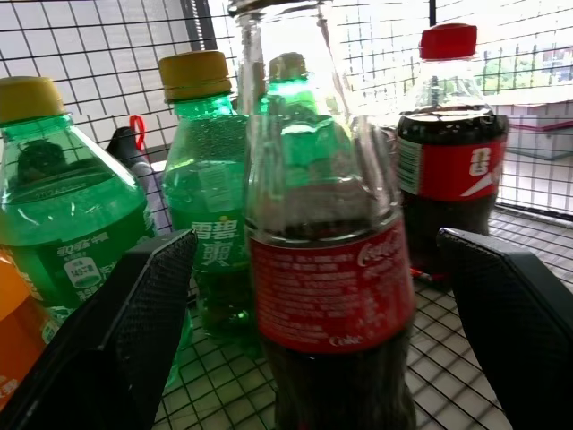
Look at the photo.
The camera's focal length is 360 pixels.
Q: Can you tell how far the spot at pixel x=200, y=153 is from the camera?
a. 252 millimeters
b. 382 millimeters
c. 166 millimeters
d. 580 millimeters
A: c. 166 millimeters
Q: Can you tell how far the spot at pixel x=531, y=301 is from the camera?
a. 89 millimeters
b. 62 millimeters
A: b. 62 millimeters
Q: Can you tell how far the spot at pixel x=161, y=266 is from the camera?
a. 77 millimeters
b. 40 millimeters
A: a. 77 millimeters
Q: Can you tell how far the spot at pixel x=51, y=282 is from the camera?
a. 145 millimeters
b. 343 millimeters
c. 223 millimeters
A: a. 145 millimeters
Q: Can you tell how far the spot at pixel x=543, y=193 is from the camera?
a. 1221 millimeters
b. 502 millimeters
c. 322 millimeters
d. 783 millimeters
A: c. 322 millimeters
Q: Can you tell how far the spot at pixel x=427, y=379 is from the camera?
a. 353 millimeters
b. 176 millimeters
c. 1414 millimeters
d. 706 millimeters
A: b. 176 millimeters
